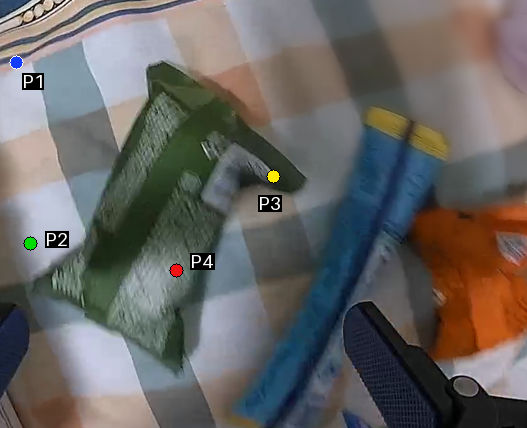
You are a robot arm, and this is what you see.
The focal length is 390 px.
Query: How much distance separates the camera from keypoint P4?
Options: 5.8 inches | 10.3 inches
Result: 5.8 inches
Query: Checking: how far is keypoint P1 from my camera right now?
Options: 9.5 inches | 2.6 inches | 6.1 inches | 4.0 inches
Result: 6.1 inches
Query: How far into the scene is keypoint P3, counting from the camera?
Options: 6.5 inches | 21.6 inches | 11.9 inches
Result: 6.5 inches
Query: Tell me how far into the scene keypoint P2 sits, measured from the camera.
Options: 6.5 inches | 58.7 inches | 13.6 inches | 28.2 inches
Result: 6.5 inches
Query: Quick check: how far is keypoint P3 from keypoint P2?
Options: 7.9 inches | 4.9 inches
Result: 4.9 inches
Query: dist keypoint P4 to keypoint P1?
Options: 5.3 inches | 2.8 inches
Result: 5.3 inches
